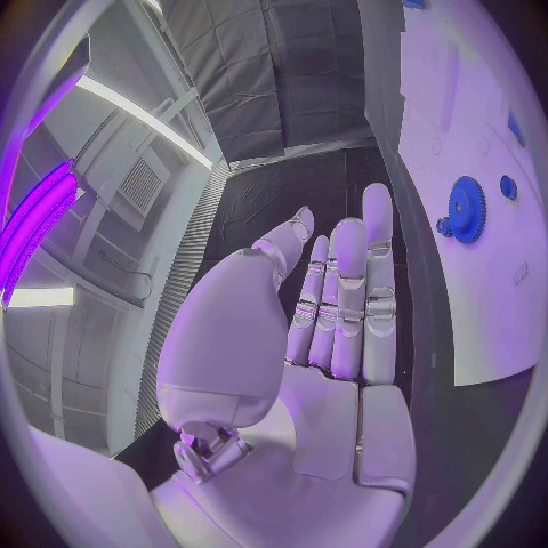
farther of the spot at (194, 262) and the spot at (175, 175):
the spot at (175, 175)
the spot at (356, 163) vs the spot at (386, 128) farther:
the spot at (356, 163)
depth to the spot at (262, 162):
133.3 centimetres
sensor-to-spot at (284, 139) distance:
111.6 centimetres
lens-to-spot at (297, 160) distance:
112.4 centimetres
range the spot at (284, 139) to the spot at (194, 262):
111.3 centimetres
